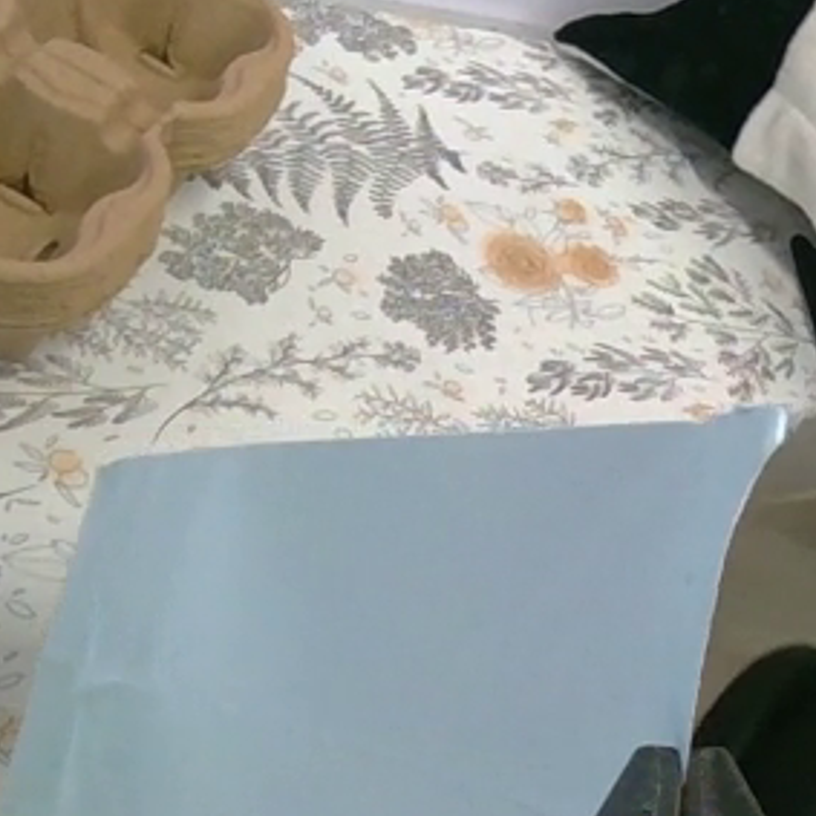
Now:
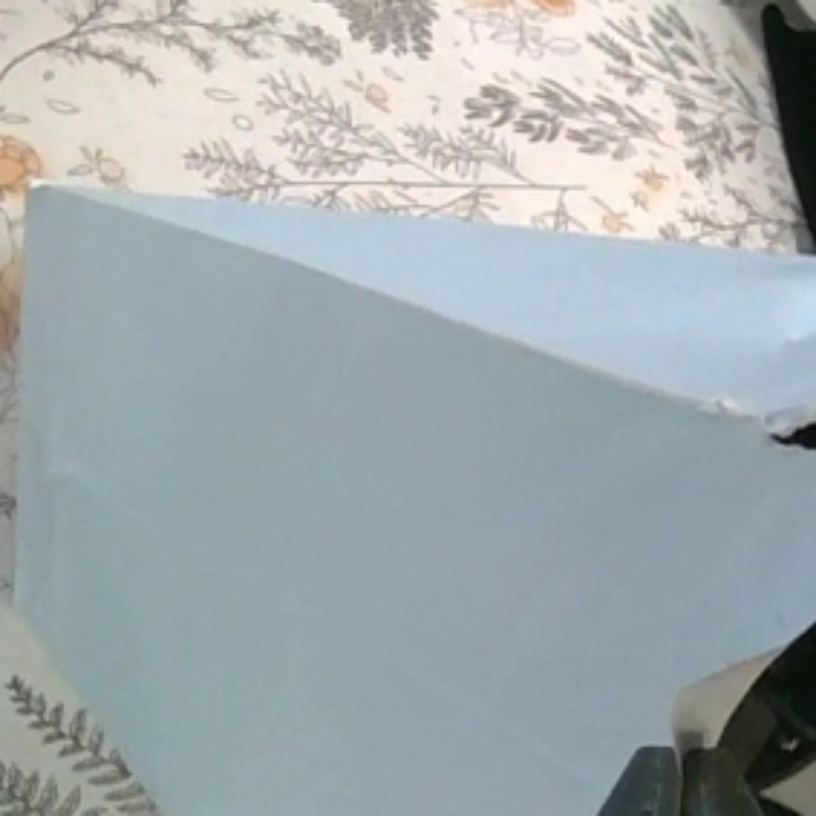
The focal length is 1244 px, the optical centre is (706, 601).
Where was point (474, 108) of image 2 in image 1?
[535, 382]
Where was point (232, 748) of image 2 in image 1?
out of view
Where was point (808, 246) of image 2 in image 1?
out of view
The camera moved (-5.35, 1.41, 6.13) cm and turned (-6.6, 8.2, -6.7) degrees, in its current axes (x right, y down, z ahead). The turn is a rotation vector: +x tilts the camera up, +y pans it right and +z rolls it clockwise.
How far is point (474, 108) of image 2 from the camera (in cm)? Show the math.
Match in image 1: (535, 382)
Lens distortion: small
With the camera's turn undone = (535, 382) rotated by (6.6, -8.2, 6.7) degrees = (379, 191)
Parallax in x = 379 − 474 = -95 px
Pixels from centre = 379 − 706 = -327 px
Depth = (focal length × move right − pixels from centre × move ahead) ÷ parallax = (1244 × (-5.35) − (-327) × 6.13) ÷ (-95) = (-6655.4 − (-2004.51)) ÷ (-95) = -4650.89 ÷ (-95) = 49.0 cm
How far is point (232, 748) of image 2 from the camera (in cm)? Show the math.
Match in image 1: out of view, so can't triangulate
Estimated depth ≈ 23.0 cm
